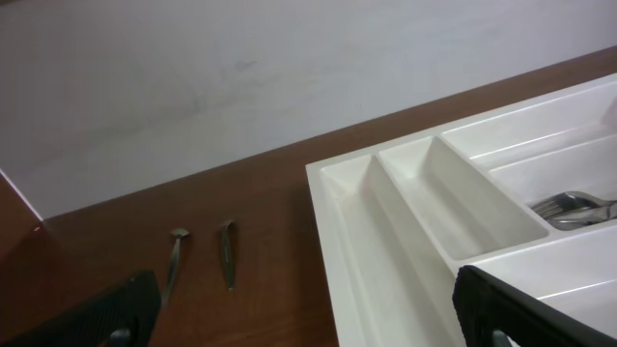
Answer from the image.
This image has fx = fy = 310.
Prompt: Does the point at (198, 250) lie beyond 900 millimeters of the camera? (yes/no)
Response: no

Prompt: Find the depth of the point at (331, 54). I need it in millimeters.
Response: I'd say 559 millimeters.

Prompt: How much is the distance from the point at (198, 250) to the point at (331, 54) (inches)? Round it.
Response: Estimated: 15 inches.

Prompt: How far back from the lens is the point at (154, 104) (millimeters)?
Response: The depth is 566 millimeters.

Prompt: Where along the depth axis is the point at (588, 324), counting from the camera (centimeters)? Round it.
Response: The depth is 21 centimeters.

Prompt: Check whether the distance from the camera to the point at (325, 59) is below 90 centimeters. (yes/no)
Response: yes

